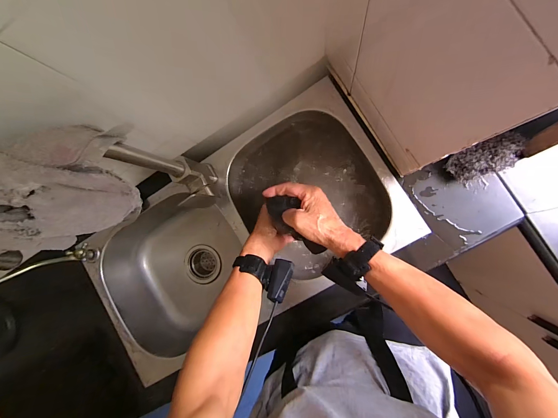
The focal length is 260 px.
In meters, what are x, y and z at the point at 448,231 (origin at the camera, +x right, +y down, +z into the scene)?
(0.330, 0.044, 0.514)

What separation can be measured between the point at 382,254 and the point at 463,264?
32.87 inches

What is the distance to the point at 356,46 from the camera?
1.705 ft

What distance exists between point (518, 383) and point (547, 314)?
1.820 feet

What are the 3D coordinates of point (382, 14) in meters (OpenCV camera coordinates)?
(0.182, -0.341, 0.463)

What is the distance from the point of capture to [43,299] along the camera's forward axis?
31.21 inches

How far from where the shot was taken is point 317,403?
320mm

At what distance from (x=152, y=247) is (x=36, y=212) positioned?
0.518 metres

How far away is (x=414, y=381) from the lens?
394mm

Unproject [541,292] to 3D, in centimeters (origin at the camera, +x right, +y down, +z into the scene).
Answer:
(58.6, 18.6, 59.1)

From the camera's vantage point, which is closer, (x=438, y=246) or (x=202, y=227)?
(x=438, y=246)

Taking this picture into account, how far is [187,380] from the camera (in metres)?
0.319

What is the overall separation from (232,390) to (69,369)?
0.869 metres

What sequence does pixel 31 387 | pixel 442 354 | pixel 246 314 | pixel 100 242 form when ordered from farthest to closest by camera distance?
1. pixel 31 387
2. pixel 100 242
3. pixel 246 314
4. pixel 442 354

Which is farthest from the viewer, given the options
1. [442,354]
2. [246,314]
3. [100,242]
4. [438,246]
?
[100,242]

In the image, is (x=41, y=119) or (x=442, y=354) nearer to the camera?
(x=442, y=354)

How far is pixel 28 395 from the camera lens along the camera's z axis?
2.614 ft

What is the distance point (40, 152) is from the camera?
0.840ft

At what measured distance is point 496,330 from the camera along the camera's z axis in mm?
291

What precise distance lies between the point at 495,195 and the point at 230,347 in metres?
0.543

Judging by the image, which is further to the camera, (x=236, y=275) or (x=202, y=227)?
(x=202, y=227)

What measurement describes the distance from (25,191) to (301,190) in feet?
1.075

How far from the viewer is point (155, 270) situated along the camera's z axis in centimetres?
78.0
